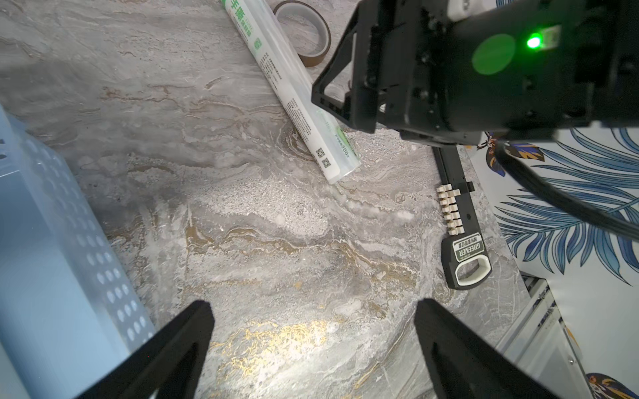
how far to strafe and how far to raise or lower to aim at the light-blue basket at (74, 318)
Answer in mm. Count right and up as positive.
(-199, -86)
How far ahead, along the approach direction, is the light-blue basket at (74, 318) from the gripper fingers (mm)?
57
